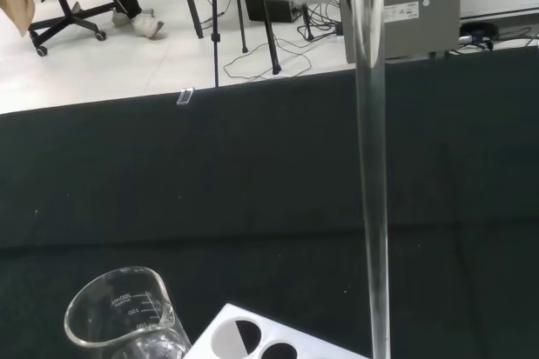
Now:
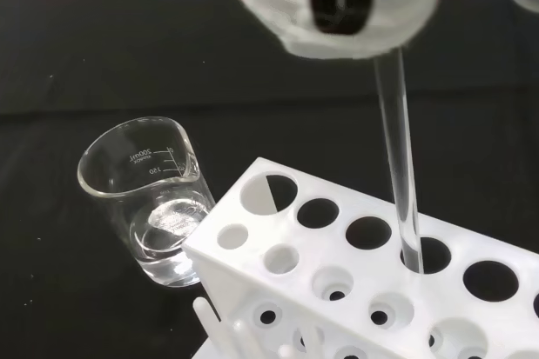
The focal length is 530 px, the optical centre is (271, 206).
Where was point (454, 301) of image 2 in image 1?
out of view
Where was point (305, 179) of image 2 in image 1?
[268, 325]
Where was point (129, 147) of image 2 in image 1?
[110, 293]
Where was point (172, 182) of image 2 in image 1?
[150, 331]
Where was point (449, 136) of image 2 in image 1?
[397, 269]
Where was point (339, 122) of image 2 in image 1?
[300, 256]
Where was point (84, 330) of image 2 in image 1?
out of view
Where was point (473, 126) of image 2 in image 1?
[416, 260]
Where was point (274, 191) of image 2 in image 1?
[241, 333]
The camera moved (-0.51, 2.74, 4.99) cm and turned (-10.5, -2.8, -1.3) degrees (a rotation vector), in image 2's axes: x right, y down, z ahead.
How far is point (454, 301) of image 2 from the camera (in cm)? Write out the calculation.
Match in image 1: out of view, so can't triangulate
Depth ≈ 22.4 cm
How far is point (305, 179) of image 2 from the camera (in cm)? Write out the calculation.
Match in image 1: (268, 325)
Lens distortion: small
Without the rotation = (268, 325) rotated by (10.5, 2.8, 1.3) degrees = (292, 226)
Parallax in y = 226 − 179 = 47 px
Pixels from centre = 226 − 206 = 20 px
Depth = (focal length × move down − pixels from centre × move ahead) / parallax = (530 × 2.74 − 20 × 4.99) / 47 = (1452.2 − 99.8) / 47 = 1352.4 / 47 = 28.8 cm
